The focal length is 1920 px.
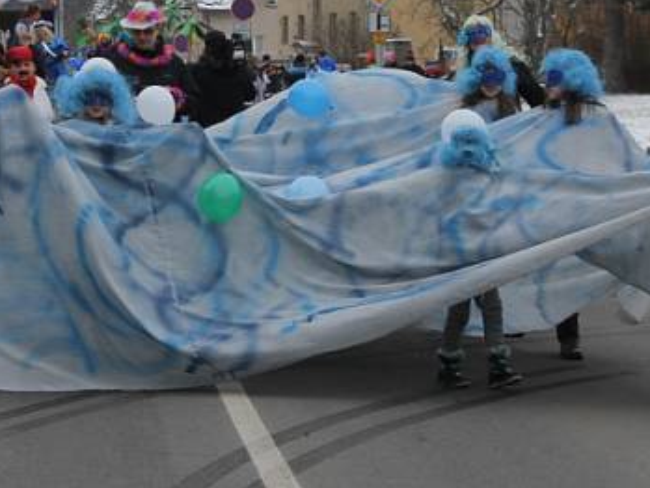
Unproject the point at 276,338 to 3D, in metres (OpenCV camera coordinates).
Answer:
(-0.25, 0.48, 9.90)

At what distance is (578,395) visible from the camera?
393 inches

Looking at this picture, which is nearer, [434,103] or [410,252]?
[410,252]

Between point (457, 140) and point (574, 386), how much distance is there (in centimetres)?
143

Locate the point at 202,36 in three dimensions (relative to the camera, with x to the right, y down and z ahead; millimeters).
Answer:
(-1096, -1859, 17136)

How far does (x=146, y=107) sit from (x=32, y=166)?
188 cm

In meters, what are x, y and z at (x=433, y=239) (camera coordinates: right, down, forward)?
(0.57, -0.03, 10.25)

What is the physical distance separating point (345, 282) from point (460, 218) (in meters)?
0.71

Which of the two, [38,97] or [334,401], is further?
[38,97]

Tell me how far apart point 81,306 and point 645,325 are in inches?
176

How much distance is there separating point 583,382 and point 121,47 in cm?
506

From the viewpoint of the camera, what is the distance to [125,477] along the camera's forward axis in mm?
7758

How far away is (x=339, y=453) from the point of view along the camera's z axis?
8.33m

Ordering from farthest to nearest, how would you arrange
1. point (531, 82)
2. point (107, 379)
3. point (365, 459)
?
point (531, 82), point (107, 379), point (365, 459)

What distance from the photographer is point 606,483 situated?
7.87 m

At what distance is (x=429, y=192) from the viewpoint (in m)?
10.3

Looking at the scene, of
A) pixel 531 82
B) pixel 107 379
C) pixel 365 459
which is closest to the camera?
pixel 365 459

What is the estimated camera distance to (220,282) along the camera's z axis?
1025 centimetres

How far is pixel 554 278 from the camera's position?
433 inches

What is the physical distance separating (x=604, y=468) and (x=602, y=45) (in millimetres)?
47830

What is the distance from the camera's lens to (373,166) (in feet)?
36.1

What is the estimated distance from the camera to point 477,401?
32.0 ft

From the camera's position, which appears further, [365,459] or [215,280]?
[215,280]
